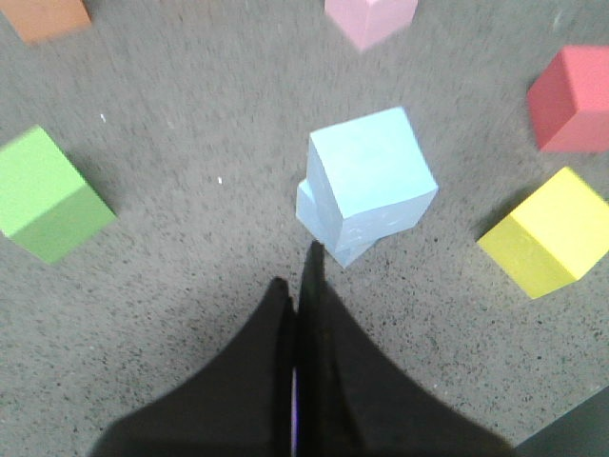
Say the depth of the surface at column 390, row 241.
377 millimetres or so.
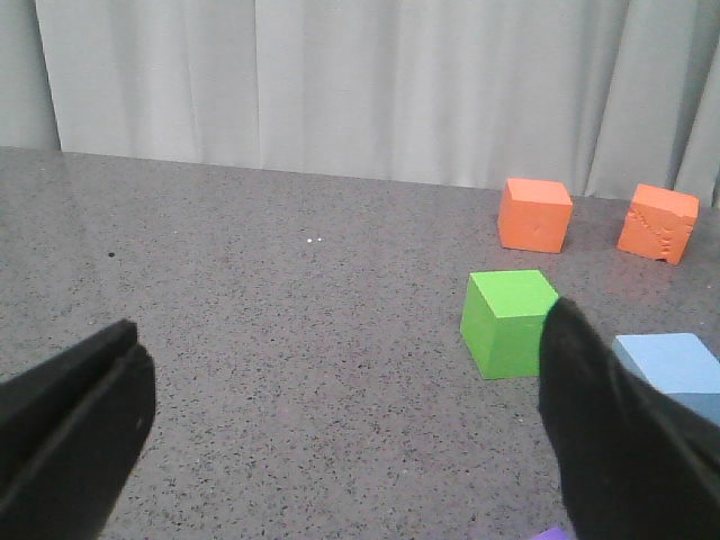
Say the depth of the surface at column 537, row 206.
579 millimetres or so.
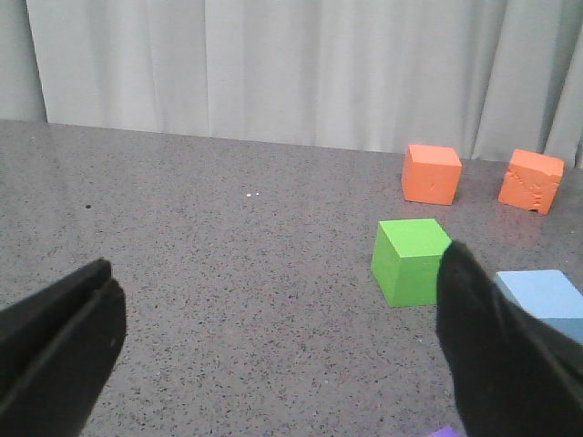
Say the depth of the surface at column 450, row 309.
96 millimetres or so.
